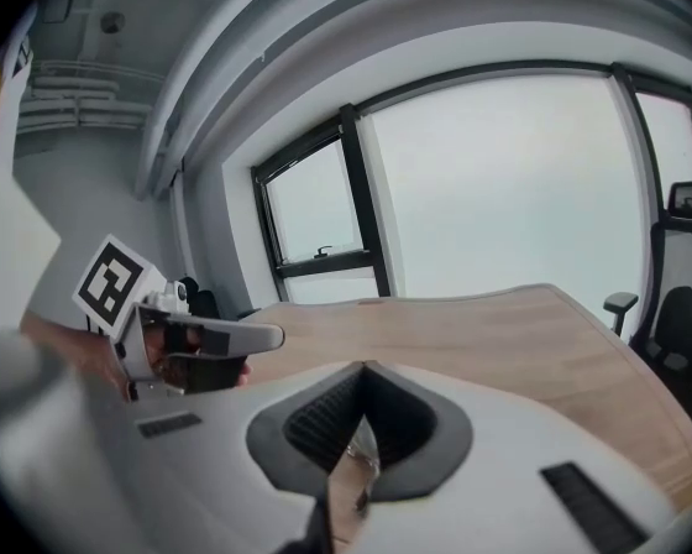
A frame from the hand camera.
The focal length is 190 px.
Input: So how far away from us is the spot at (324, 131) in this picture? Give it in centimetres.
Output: 97.4 cm
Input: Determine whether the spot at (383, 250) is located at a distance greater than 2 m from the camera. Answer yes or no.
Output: No
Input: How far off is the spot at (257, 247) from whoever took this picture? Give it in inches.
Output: 54.0 in
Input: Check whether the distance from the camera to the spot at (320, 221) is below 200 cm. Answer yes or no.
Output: Yes
